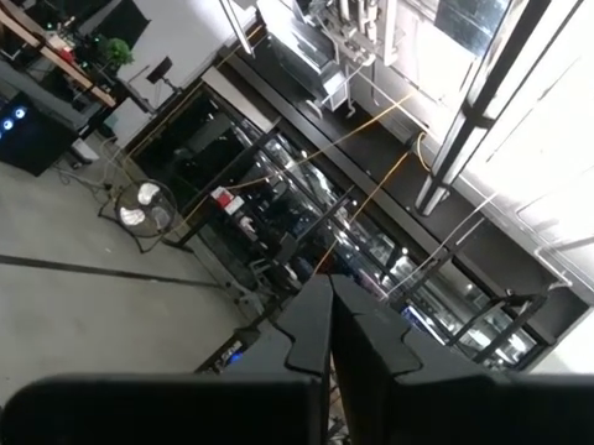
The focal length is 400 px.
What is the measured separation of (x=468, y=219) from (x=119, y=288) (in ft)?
11.137

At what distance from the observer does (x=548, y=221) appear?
11.573 feet

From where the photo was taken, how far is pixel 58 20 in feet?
11.232

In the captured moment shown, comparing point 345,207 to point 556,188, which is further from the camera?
point 345,207

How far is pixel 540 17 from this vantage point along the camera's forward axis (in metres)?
1.369

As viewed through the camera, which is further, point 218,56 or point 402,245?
point 218,56

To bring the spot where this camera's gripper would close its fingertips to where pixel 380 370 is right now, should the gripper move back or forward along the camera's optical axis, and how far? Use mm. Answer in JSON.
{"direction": "back", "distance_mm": 47}

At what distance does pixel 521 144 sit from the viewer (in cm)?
305.0

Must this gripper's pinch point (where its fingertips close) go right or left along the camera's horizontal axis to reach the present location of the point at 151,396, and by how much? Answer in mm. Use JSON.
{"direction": "left", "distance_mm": 22}

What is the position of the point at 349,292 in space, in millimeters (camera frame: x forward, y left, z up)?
(91, -12, -16)

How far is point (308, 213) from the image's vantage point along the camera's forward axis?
4.555 meters

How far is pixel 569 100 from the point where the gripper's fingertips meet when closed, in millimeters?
2906

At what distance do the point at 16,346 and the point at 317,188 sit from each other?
10.652ft

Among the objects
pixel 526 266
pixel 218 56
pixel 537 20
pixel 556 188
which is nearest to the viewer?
pixel 537 20

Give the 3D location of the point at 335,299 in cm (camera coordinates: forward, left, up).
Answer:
(8.9, -0.9, -1.7)

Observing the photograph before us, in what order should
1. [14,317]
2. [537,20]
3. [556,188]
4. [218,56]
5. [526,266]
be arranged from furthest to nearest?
[218,56] → [526,266] → [556,188] → [14,317] → [537,20]

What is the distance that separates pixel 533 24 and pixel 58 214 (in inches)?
139.47

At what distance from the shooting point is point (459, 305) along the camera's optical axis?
12.897ft

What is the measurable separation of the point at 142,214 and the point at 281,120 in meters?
1.938

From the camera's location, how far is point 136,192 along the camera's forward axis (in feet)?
13.925

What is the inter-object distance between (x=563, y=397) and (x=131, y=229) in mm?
4519

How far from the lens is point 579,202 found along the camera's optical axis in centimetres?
301.0

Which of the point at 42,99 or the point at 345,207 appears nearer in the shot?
the point at 42,99

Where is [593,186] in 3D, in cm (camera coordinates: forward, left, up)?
(277.7, -206.2, 25.4)

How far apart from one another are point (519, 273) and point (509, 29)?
301.9 centimetres

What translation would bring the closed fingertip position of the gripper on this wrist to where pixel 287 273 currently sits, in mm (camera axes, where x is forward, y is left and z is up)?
(4314, 116, -546)

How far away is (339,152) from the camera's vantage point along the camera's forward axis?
4572 mm
